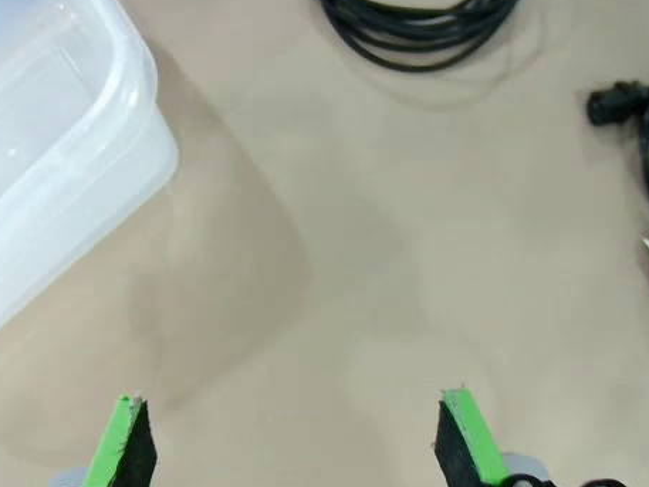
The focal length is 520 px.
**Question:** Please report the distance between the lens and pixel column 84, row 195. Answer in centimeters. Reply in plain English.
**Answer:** The distance from the camera to pixel column 84, row 195 is 21.3 cm.

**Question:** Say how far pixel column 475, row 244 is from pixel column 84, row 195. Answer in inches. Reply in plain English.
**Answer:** A straight line from pixel column 475, row 244 to pixel column 84, row 195 would be 7.9 in long.

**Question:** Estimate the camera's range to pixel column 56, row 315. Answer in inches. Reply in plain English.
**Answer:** The camera is separated from pixel column 56, row 315 by 11.2 in.

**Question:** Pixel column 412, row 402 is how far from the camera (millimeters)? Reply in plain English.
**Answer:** From the lens, pixel column 412, row 402 is about 263 mm away.

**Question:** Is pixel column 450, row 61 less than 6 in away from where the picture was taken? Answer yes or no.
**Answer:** no

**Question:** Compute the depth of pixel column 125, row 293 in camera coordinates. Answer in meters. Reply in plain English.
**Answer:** Pixel column 125, row 293 appears at a camera distance of 0.284 m.

